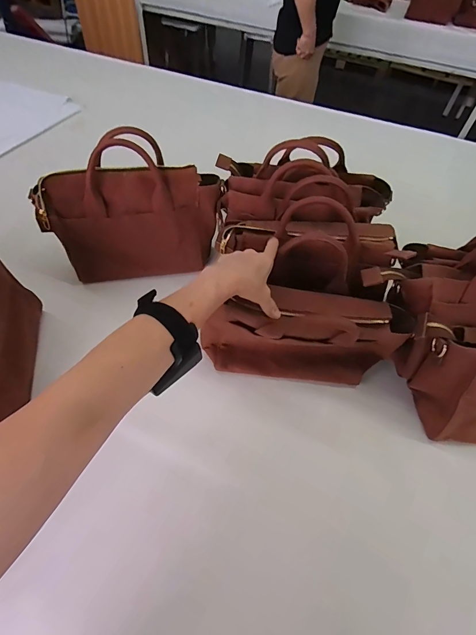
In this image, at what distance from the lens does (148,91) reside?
1231 mm

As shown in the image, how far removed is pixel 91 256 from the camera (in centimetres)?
62.4

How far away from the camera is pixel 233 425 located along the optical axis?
51.3 centimetres

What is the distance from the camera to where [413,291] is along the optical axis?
0.484 meters

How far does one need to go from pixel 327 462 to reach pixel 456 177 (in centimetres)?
90.1

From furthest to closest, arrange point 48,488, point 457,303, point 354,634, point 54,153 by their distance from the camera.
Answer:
1. point 54,153
2. point 457,303
3. point 354,634
4. point 48,488

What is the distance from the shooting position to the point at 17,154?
3.155 ft

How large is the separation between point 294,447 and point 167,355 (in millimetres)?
281

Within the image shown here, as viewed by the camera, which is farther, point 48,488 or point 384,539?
point 384,539

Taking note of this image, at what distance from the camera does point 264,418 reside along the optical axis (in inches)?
20.26

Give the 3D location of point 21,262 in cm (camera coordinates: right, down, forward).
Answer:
(-40.9, -10.4, 65.6)

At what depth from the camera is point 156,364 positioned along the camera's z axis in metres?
0.301

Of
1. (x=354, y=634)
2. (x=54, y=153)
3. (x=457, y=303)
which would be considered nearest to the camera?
(x=354, y=634)

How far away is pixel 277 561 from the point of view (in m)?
0.445

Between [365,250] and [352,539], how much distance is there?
39.7 cm

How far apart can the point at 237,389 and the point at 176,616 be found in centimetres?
28.1

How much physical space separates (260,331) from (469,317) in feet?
0.942

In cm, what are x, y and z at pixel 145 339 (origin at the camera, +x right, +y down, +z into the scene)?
(-7.6, 1.8, 28.5)

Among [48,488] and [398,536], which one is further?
[398,536]

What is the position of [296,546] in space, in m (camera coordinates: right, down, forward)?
(0.076, 0.296, 0.449)

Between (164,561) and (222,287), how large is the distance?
0.353m

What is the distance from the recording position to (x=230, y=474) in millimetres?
490

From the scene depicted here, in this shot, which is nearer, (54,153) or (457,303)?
(457,303)
